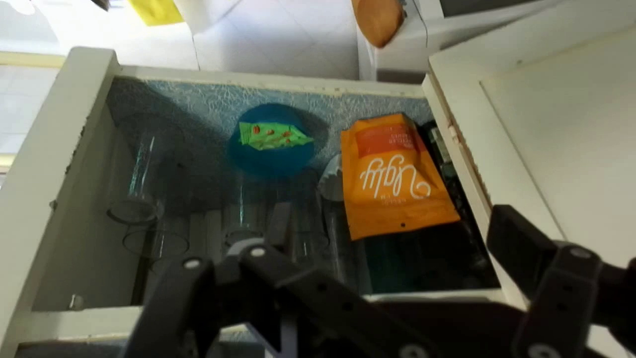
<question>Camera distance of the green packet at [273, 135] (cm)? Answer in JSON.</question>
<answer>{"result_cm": 47.9}</answer>
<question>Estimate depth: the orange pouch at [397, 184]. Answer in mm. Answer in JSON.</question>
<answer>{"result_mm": 487}</answer>
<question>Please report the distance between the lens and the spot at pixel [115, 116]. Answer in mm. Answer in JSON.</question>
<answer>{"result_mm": 486}</answer>
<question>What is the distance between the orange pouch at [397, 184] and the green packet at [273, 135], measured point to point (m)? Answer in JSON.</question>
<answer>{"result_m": 0.177}</answer>
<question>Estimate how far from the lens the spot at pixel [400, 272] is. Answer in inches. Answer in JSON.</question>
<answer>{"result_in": 23.3}</answer>
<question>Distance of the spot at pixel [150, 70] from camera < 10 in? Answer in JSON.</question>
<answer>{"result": false}</answer>
